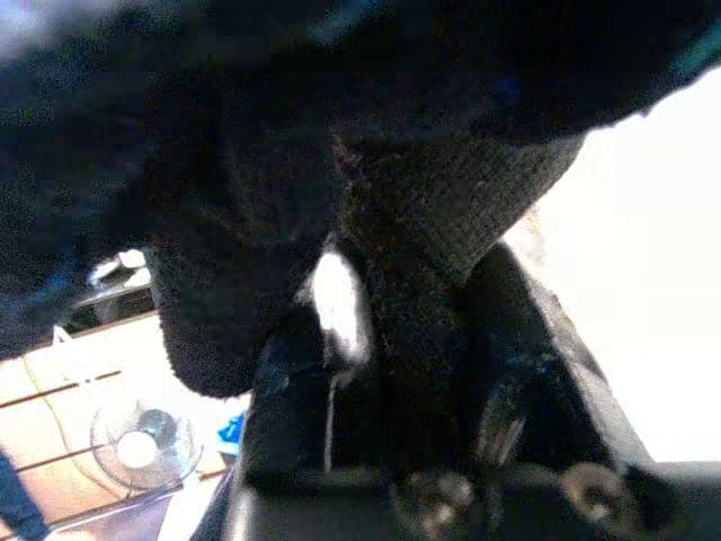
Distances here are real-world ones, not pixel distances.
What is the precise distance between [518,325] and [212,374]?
0.158 ft

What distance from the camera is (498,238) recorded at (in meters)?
0.064

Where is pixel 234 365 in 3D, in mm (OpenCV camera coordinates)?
(-20, 16, 72)

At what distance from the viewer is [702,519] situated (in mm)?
55

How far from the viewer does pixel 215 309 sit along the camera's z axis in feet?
0.203

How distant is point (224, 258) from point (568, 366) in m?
0.044

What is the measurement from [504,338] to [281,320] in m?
0.030

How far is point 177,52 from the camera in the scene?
0.051m

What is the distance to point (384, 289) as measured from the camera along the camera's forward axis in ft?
0.206

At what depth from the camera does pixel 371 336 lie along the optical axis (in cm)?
6.1

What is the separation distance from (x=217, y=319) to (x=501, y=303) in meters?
0.039

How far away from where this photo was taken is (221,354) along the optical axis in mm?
70

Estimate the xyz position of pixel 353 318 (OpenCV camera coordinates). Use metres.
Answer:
(-0.001, 0.007, 0.062)

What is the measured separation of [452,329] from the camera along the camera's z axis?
0.062m

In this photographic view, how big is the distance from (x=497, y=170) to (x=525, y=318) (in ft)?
0.064

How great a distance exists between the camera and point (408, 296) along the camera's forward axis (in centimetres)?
6.2

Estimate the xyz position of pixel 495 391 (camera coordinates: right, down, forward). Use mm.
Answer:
(17, 16, 57)

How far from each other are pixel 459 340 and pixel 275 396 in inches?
0.99
